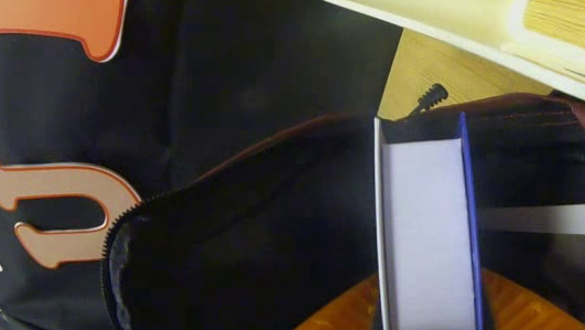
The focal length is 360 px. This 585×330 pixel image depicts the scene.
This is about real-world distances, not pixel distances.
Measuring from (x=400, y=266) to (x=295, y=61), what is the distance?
0.39 meters

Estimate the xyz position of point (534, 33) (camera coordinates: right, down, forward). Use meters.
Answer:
(0.179, -0.115, 0.206)

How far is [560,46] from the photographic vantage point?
184 mm

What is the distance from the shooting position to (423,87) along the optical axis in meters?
0.40

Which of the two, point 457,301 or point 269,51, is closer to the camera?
point 457,301

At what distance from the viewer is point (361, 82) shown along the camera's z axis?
50.2 centimetres

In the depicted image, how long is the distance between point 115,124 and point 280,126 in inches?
9.81

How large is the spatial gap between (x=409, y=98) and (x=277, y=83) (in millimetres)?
180

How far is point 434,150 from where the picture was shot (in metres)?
0.13

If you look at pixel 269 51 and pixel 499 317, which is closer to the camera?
pixel 499 317

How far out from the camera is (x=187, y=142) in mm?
520

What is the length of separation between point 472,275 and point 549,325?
0.04m

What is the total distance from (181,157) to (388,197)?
455mm

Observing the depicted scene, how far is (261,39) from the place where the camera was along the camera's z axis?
0.43 meters

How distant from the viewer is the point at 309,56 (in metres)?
0.46

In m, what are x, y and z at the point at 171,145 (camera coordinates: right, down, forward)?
(-0.186, -0.028, 0.517)

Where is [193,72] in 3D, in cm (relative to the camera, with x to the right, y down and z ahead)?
(-13.6, -12.8, 43.9)

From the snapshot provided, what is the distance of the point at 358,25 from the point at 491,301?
0.43 m

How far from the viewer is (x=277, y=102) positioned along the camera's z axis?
1.615ft

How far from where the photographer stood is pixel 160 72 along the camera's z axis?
16.85 inches
